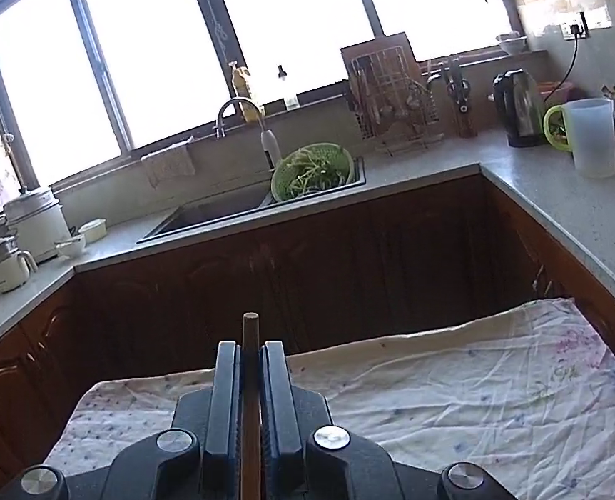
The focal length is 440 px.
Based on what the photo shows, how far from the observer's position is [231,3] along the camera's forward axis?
176.0cm

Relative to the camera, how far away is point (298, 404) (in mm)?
96

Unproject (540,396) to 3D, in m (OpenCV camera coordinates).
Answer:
(0.277, 0.168, 0.442)

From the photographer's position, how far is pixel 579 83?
1.303 metres

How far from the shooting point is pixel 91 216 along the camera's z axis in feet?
6.603

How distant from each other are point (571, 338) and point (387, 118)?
1199 millimetres

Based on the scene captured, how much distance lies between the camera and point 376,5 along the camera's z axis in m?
1.712

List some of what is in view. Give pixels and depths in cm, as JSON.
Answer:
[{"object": "plastic jug", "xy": [593, 136], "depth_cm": 80.3}]

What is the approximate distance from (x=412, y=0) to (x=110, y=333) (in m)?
1.890

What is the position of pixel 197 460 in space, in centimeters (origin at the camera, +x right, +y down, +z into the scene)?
(-2.0, 4.1, 7.7)

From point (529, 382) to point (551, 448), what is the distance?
4.31 inches

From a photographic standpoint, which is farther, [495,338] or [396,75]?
[396,75]

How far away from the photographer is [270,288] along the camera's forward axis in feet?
4.653

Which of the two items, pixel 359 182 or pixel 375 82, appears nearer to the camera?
pixel 359 182

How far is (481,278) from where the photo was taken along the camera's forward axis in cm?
132.4

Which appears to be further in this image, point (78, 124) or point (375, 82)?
point (78, 124)

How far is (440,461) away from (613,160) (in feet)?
2.588

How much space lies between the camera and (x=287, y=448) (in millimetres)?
79
